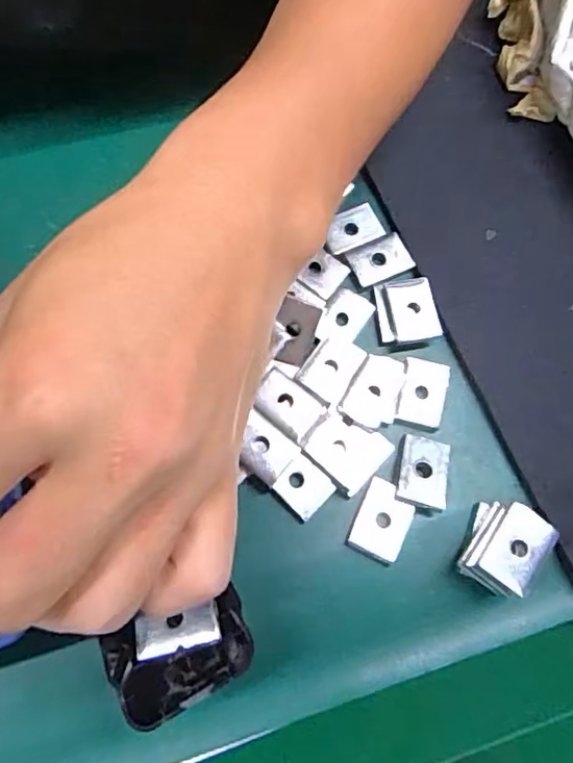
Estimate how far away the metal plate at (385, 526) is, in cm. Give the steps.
Edge pixels: (393, 484), (363, 554)
True size: about 3.0 cm
Size in the image = sqrt((393 - 363)^2 + (554 - 484)^2) = 76 px
Focal length: about 590 px
Depth = focal length * true size / size in the image = 590 * 3.0 / 76 = 23.3 cm
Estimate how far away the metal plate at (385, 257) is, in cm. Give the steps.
Edge pixels: (352, 272), (407, 250)
True size: about 2.7 cm
Size in the image = sqrt((407 - 352)^2 + (272 - 250)^2) = 59 px
Depth = focal length * true size / size in the image = 590 * 2.7 / 59 = 27.0 cm
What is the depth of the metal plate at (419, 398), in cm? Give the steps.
Edge pixels: (428, 360), (415, 428)
True size: about 2.9 cm
Size in the image = sqrt((428 - 415)^2 + (428 - 360)^2) = 69 px
Depth = focal length * true size / size in the image = 590 * 2.9 / 69 = 24.8 cm
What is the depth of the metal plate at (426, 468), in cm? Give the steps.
Edge pixels: (422, 436), (423, 509)
True size: about 3.0 cm
Size in the image = sqrt((423 - 422)^2 + (509 - 436)^2) = 73 px
Depth = focal length * true size / size in the image = 590 * 3.0 / 73 = 24.2 cm
